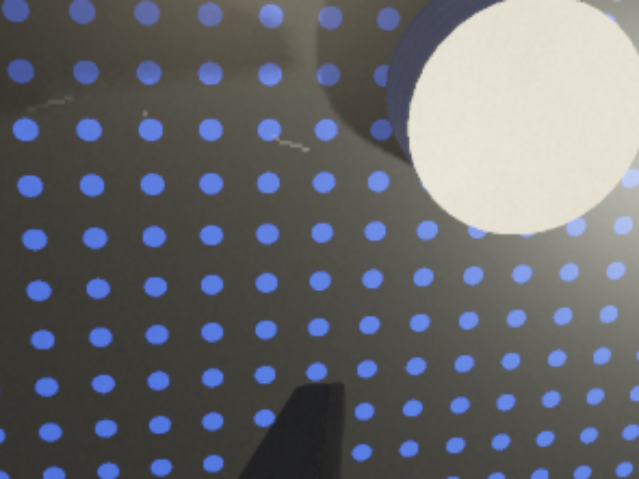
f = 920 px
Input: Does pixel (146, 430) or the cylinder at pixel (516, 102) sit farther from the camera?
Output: pixel (146, 430)
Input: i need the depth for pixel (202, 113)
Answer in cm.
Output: 17.7 centimeters
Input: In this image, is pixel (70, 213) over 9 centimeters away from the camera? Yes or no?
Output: yes
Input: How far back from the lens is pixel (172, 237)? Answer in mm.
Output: 188 millimeters
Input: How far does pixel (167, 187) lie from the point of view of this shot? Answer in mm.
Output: 183 millimeters
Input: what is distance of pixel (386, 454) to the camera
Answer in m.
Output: 0.218 meters
